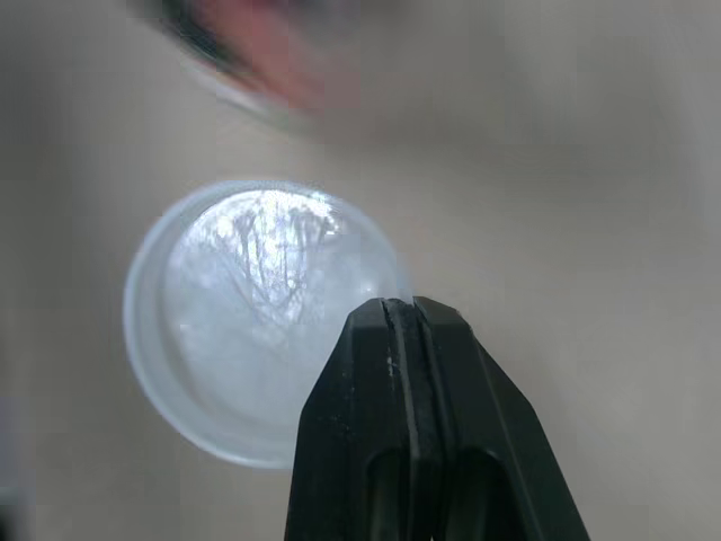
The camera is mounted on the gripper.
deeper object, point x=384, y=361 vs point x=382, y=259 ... point x=382, y=259
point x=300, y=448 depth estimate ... 6.0 cm
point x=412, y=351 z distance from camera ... 7.1 cm
